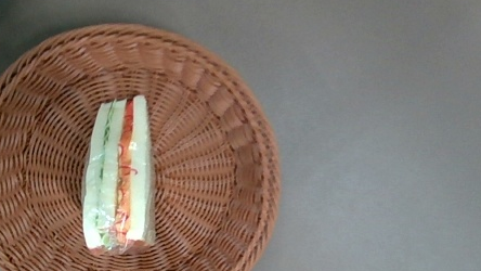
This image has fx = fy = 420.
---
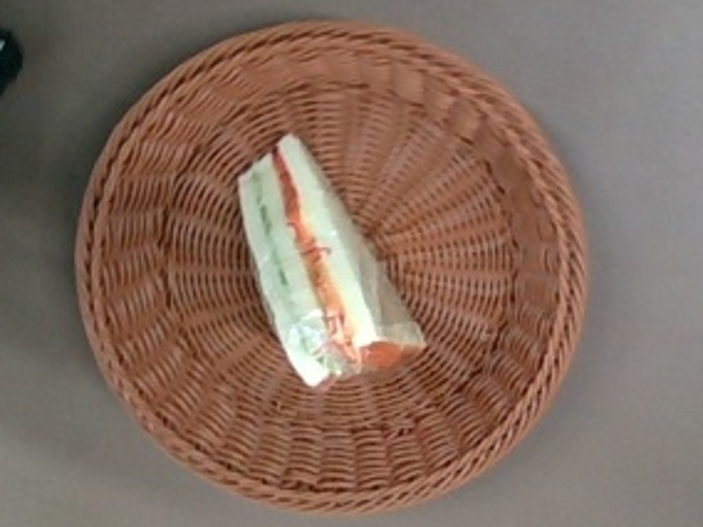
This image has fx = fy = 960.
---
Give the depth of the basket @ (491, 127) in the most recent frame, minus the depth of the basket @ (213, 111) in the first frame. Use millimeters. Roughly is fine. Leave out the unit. 123
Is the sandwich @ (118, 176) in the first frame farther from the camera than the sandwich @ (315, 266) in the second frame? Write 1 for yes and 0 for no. 0
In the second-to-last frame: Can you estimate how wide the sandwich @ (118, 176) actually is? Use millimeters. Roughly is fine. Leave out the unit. 59
